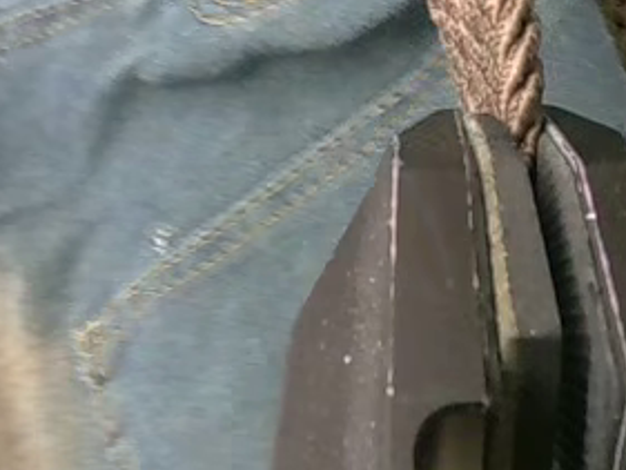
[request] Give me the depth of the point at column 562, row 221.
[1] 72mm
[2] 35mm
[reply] 1
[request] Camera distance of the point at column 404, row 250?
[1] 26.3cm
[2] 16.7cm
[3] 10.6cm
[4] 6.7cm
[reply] 4
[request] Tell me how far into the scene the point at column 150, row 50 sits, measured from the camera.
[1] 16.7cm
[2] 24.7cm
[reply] 2
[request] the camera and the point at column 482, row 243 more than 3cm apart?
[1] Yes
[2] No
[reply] 1
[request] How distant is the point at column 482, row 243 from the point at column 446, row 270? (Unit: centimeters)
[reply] 0.6cm
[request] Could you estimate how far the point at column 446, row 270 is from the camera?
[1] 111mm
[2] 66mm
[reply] 2
